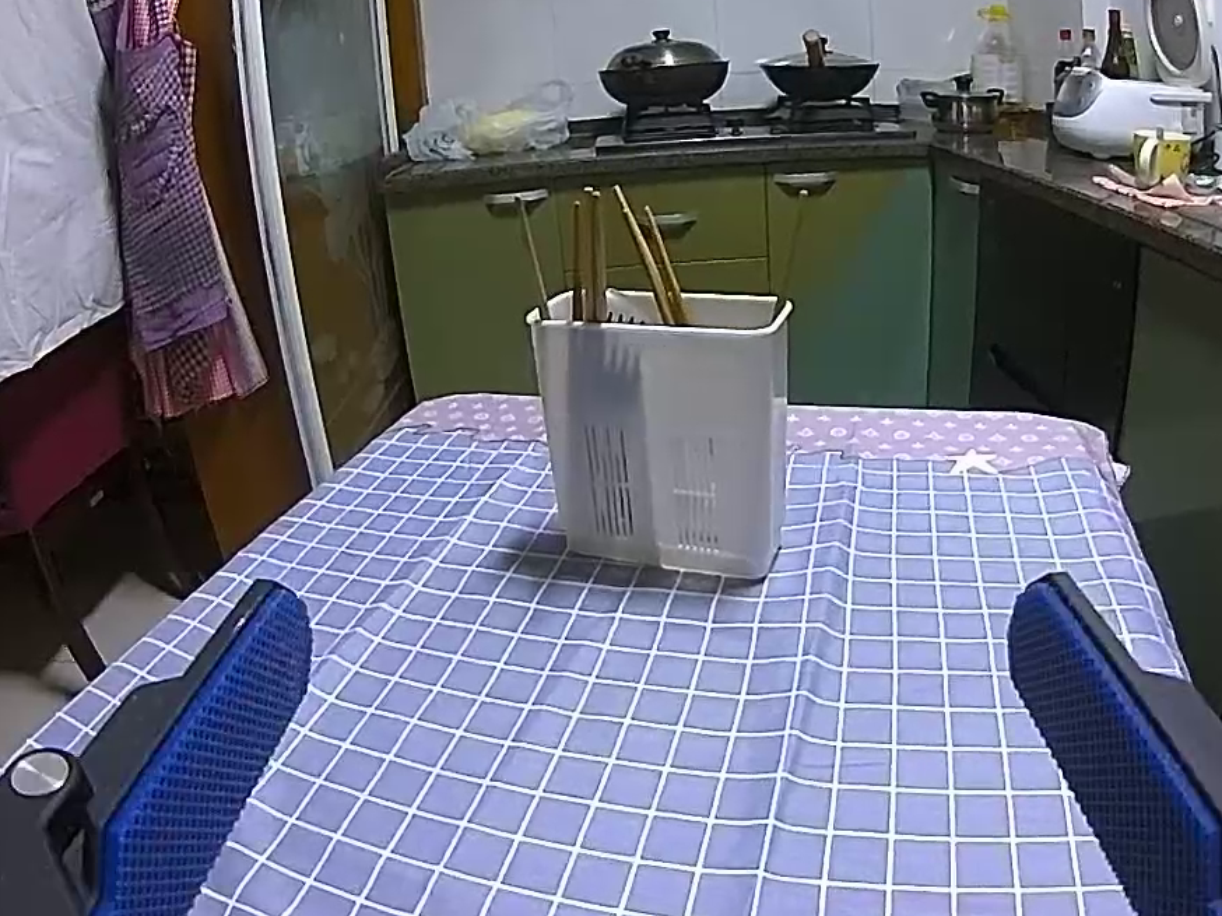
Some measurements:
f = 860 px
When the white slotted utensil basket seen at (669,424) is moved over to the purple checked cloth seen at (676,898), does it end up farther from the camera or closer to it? closer
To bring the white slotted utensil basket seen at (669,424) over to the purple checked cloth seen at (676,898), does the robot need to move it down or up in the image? down
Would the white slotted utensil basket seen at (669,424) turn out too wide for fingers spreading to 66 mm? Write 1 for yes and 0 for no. 1
